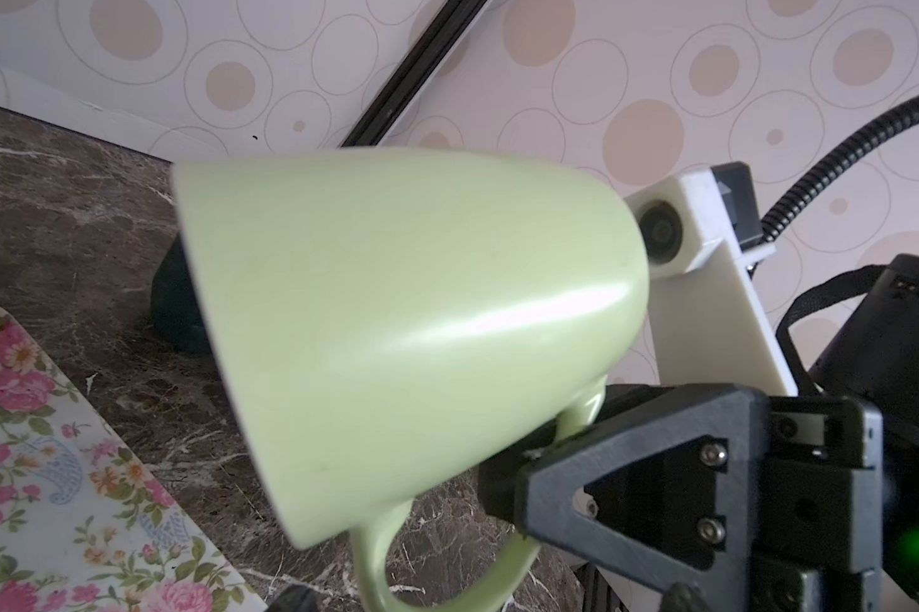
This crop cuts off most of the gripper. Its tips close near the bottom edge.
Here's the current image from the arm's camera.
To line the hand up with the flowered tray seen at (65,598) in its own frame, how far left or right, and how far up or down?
20.0 cm to the left, then 9.5 cm down
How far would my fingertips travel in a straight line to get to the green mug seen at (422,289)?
6.7 cm
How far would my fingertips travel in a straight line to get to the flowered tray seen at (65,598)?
23.2 cm
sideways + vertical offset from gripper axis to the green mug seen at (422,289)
1.3 cm to the left, then 6.2 cm up
